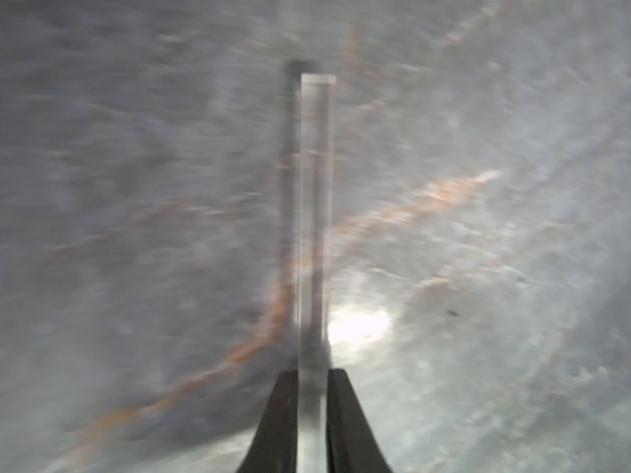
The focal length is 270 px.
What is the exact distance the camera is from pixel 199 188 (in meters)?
0.079

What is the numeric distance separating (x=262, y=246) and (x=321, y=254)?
0.021 metres

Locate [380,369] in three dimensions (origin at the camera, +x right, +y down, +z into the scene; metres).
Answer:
(0.025, 0.049, 0.107)

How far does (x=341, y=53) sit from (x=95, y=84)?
0.232ft

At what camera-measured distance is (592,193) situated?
12.2cm

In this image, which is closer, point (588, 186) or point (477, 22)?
point (477, 22)

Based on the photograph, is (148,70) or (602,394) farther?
(602,394)

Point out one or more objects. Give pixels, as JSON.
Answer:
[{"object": "clear ruler", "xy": [316, 205]}]

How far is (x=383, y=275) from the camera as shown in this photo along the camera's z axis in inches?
3.95

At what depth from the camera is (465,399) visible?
121mm

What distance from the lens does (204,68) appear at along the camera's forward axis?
7.5 cm

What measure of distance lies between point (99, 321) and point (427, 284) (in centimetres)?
11.2

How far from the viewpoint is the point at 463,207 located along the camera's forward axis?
10.5cm

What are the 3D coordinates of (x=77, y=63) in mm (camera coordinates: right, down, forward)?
(-62, -42, 67)

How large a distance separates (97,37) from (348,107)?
7.2cm

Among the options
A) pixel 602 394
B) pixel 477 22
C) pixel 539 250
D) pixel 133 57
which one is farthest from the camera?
pixel 602 394

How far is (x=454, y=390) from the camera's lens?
118 mm

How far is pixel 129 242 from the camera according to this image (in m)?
0.076
